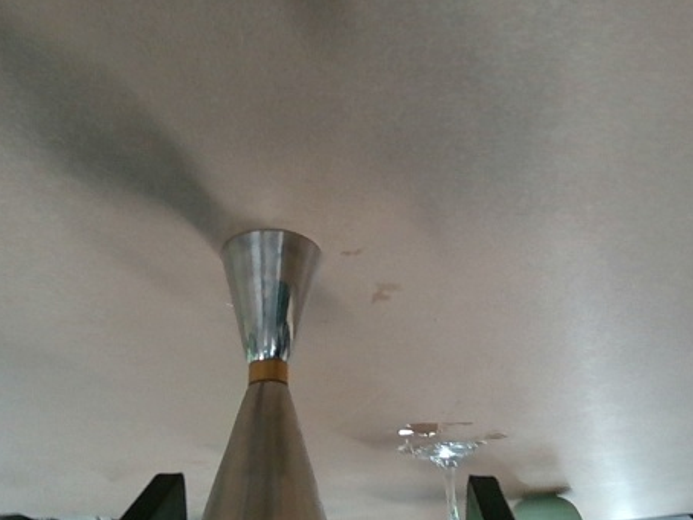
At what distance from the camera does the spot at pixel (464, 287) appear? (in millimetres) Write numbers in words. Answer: Two hundred seventy-seven millimetres
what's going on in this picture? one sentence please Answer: a shiny metal jigger with a copper-coloured band is between two black gripper fingers, with a clear stemmed glass and part of a green object nearby against a pale surface.
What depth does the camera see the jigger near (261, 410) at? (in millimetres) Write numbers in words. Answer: One hundred ninety-nine millimetres
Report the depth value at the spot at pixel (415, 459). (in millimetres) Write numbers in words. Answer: Six hundred fifty-four millimetres
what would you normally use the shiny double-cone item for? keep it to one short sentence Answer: it's used to measure out liquids when mixing drinks.
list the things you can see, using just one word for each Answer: jigger, glass, gripper, surface
